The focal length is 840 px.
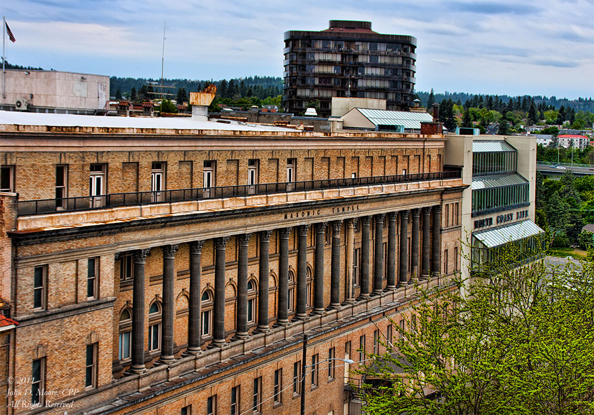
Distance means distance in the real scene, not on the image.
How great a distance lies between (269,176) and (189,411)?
21.0m

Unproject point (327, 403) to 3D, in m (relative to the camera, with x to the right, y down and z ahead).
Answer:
(2.68, 17.22, 74.38)

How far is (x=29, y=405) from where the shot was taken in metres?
46.0

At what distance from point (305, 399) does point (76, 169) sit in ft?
99.3

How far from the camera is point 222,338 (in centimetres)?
6306

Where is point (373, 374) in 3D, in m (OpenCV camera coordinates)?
(5.12, 11.18, 56.72)

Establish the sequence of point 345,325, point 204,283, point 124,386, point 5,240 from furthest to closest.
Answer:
point 345,325 > point 204,283 > point 124,386 > point 5,240

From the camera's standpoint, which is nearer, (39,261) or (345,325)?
(39,261)

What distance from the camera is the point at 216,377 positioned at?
6069 centimetres

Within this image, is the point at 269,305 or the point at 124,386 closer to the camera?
the point at 124,386

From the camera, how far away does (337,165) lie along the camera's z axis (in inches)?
3132

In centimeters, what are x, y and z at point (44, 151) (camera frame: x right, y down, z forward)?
(-1452, -324, 4862)

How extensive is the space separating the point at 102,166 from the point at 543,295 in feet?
116

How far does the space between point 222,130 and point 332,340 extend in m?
23.1

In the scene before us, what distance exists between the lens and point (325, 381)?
74.0m

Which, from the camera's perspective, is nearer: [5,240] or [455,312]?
[5,240]

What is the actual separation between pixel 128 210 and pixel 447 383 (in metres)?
23.7

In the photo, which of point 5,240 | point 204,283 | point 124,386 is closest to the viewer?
point 5,240

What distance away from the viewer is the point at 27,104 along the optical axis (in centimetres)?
7344

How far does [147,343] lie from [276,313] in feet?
54.4

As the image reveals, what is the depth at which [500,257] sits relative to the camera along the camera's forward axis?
77.6 m

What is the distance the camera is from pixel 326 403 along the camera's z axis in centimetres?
7419

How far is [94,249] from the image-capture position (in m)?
49.8
